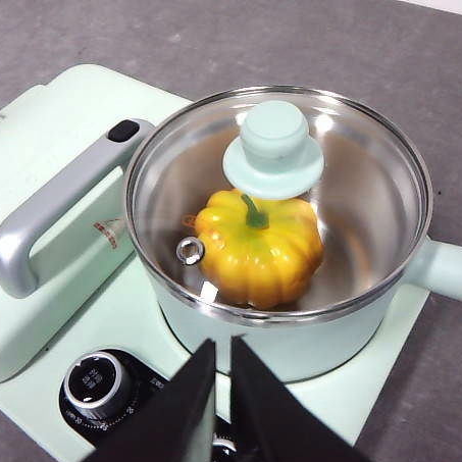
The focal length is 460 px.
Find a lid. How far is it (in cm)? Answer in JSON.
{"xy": [368, 209], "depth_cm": 26.0}
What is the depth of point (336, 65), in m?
0.53
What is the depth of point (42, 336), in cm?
28.4
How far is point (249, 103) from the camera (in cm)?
27.7
